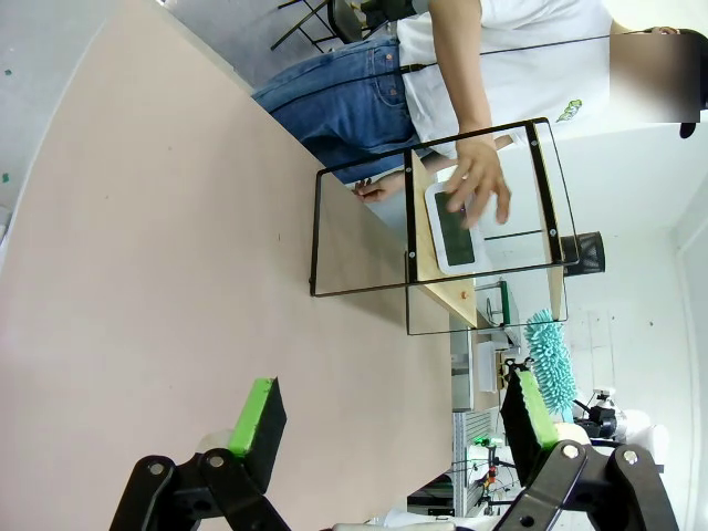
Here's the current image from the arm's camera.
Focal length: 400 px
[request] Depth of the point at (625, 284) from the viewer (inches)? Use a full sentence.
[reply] In this image, the depth of the point at (625, 284) is roughly 125.4in.
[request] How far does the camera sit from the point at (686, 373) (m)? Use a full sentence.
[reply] Along the camera's viewing axis, the point at (686, 373) is 2.669m out.
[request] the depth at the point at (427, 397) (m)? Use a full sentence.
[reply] The point at (427, 397) is at a depth of 0.983m.
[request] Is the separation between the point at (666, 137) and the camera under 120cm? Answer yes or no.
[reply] No.
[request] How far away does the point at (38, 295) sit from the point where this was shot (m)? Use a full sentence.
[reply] The z-distance from the camera to the point at (38, 295) is 0.229m.
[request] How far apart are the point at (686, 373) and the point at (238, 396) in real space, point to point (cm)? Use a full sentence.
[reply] The Euclidean distance from the point at (686, 373) to the point at (238, 396) measures 397.8cm.
